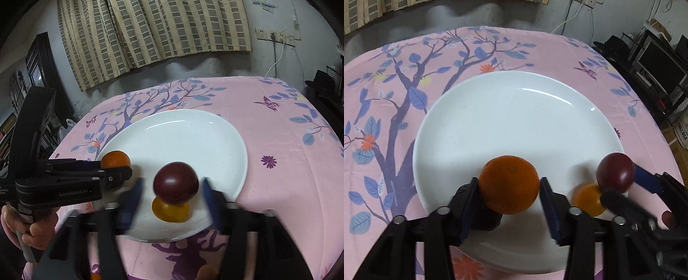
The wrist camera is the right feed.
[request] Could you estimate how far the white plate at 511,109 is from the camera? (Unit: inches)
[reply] 8.4 in.
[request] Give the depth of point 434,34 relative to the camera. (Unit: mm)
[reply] 306 mm.
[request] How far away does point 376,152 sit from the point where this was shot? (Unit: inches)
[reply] 5.5 in.
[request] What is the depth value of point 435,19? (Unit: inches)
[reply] 21.1 in.
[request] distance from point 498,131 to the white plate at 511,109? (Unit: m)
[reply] 0.043 m.
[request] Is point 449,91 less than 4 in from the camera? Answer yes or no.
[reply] No.
